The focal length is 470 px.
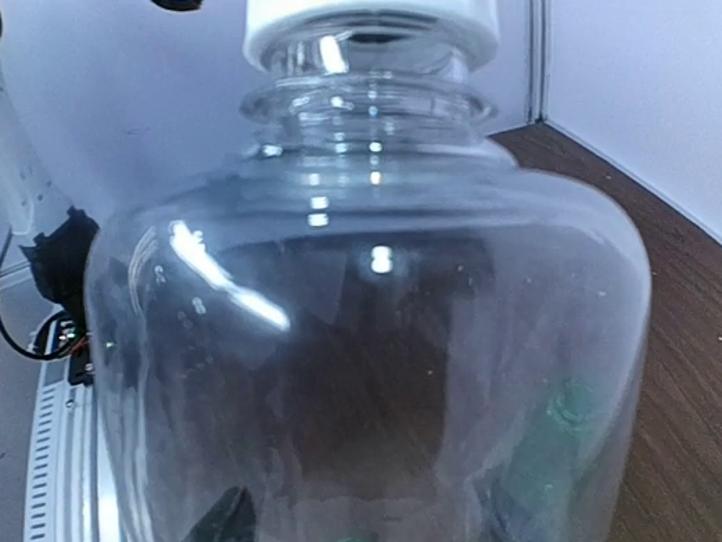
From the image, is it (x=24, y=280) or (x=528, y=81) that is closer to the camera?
(x=24, y=280)

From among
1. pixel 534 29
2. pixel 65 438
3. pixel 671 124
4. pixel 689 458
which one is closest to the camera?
pixel 689 458

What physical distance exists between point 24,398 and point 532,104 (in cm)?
91.7

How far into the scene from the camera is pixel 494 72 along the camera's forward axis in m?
0.743

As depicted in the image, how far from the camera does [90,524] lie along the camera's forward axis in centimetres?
32.4

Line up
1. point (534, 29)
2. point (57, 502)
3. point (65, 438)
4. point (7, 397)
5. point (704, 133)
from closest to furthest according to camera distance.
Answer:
point (57, 502) → point (65, 438) → point (7, 397) → point (704, 133) → point (534, 29)

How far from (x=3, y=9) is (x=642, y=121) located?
2.976 ft

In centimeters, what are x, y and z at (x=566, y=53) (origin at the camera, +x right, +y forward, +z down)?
(34.4, 67.7, -36.2)

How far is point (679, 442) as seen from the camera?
0.315 meters

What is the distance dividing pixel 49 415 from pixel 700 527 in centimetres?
61.9

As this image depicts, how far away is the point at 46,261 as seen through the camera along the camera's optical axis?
403mm

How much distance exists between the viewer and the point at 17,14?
44.2 centimetres

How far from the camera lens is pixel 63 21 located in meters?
0.473

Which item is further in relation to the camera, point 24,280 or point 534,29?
point 534,29

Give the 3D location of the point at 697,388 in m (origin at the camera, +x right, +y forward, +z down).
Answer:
(0.309, 0.347, 0.110)

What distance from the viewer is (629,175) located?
0.612m

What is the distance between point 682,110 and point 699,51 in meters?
0.085

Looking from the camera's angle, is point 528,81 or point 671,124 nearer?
point 671,124

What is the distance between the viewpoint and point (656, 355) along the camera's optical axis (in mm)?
384

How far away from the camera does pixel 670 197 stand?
56.4cm

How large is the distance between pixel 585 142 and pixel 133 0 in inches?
28.33

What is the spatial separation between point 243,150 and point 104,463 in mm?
482

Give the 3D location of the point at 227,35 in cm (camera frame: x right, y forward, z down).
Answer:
(-18.2, 56.9, -32.1)
